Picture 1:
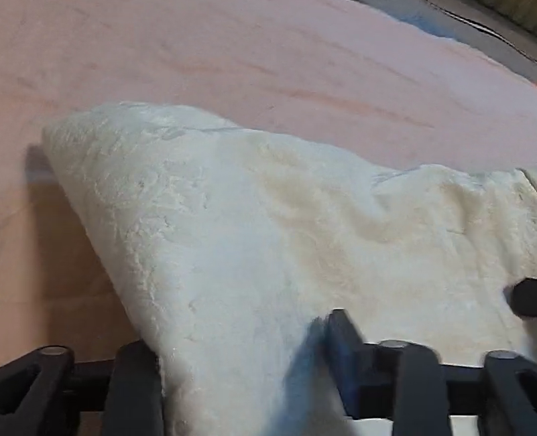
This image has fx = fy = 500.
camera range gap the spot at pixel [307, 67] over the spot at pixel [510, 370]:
0.283 metres
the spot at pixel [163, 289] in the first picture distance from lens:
0.123 metres
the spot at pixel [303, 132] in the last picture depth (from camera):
0.304 metres
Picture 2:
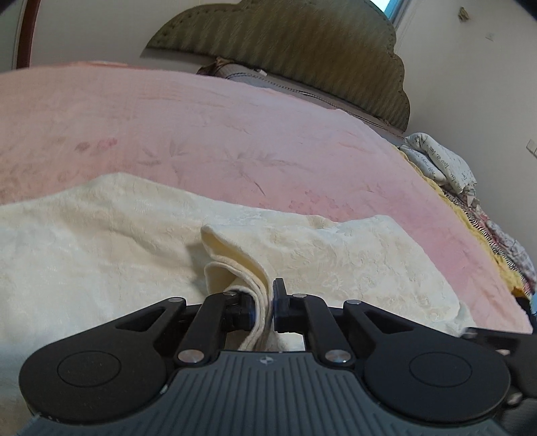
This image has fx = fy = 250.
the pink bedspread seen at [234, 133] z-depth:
0.346 metres
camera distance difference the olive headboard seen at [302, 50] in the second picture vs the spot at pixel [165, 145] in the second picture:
0.954 metres
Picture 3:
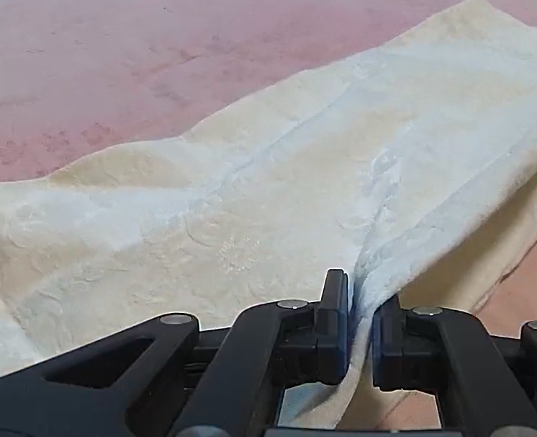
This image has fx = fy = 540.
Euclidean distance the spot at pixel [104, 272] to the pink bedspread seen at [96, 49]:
0.259 metres
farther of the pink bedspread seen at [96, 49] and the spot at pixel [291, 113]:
the pink bedspread seen at [96, 49]
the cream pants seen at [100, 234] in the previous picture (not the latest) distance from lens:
0.136 metres
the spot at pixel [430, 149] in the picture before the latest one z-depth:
0.877 metres
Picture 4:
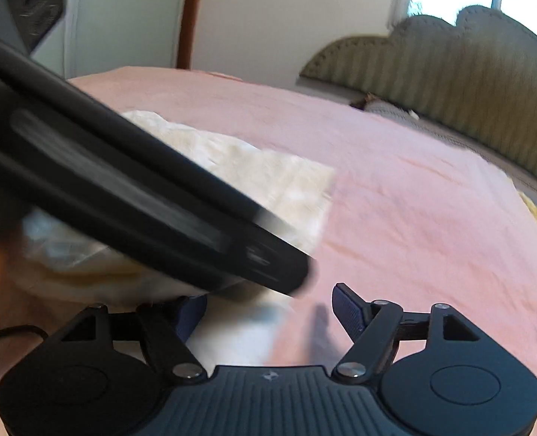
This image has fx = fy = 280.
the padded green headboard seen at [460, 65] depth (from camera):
0.994 metres
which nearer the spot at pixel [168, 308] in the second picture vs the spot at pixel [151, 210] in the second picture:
the spot at pixel [168, 308] in the second picture
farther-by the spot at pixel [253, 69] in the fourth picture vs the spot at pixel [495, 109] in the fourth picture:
0.425 metres
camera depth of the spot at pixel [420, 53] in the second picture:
1.408 metres
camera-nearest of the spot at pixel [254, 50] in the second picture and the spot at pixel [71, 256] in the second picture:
the spot at pixel [71, 256] in the second picture
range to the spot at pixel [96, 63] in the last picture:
0.947 metres
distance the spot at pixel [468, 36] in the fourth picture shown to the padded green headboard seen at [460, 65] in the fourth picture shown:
0.181 metres
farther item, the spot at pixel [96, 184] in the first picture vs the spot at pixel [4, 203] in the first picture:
the spot at pixel [4, 203] in the first picture
